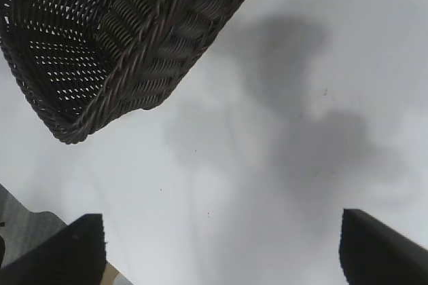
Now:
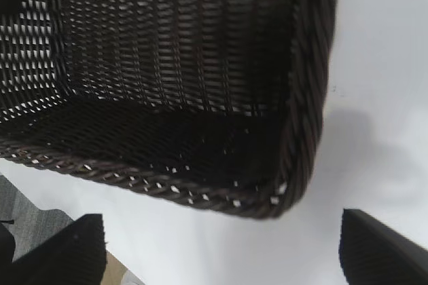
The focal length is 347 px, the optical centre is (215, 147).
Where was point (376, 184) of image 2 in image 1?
[370, 185]
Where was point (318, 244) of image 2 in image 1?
[312, 246]
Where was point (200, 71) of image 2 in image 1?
moved
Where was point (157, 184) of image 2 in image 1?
moved
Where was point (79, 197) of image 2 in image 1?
[70, 199]
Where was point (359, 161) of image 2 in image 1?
[353, 162]
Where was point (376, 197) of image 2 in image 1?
[370, 198]
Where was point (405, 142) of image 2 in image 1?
[398, 143]
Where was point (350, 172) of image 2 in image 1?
[344, 173]
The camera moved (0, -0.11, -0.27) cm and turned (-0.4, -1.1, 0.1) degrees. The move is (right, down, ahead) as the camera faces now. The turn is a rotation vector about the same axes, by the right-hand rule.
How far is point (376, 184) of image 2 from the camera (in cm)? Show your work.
In image 1: (370, 185)
Lens distortion: small
Corrected for the turn = (370, 185) rotated by (0.4, 1.1, -0.1) degrees = (378, 183)
Disparity in x = 378 − 376 = 2 px, too small to triangulate
Depth by eye ≈ 24.9 cm
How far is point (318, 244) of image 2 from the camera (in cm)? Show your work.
In image 1: (312, 246)
Lens distortion: small
Corrected for the turn = (312, 246) rotated by (0.4, 1.1, -0.1) degrees = (319, 244)
Disparity in x = 319 − 318 = 1 px, too small to triangulate
Depth by eye ≈ 26.8 cm
